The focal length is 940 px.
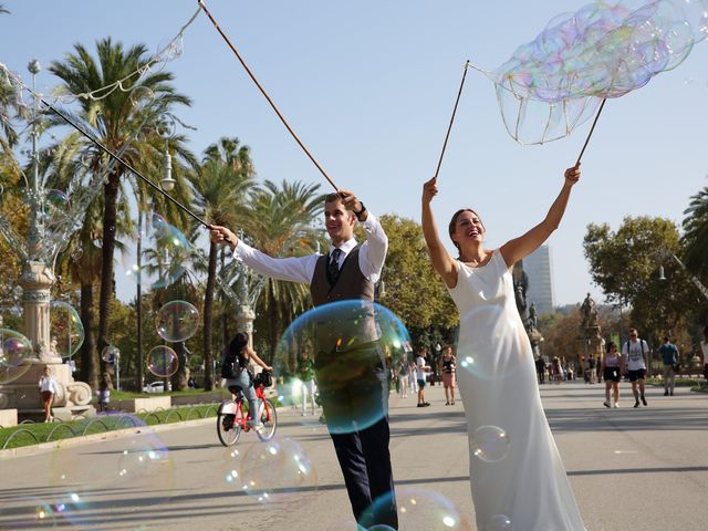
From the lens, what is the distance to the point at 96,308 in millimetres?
74938

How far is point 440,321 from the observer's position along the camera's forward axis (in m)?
74.6

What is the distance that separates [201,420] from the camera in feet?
78.7

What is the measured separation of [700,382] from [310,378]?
1339 inches

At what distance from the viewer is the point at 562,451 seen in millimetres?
12133

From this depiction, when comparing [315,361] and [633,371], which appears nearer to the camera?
[315,361]

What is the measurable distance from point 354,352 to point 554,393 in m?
32.0

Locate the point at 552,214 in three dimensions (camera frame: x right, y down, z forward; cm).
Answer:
(113, -29, 534)

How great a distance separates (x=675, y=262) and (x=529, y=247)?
65304 millimetres

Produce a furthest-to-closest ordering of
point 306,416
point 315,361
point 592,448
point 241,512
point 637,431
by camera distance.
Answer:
1. point 306,416
2. point 637,431
3. point 592,448
4. point 241,512
5. point 315,361

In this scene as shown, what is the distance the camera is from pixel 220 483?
1015 centimetres

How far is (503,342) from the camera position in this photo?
4.94 meters

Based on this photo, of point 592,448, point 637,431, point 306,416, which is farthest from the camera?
point 306,416

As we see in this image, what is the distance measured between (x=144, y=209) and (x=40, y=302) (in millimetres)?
6145

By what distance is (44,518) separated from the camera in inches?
321

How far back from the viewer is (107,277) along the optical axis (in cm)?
2925

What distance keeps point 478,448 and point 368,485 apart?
0.68 m

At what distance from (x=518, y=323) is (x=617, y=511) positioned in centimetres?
313

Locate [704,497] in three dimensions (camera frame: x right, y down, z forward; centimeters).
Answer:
(299, 198, 803)

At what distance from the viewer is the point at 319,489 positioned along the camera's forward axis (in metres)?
9.24

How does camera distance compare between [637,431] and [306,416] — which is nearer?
[637,431]

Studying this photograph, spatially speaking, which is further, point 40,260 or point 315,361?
point 40,260

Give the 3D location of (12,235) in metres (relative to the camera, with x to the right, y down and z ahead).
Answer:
(-9.06, -0.81, 24.97)
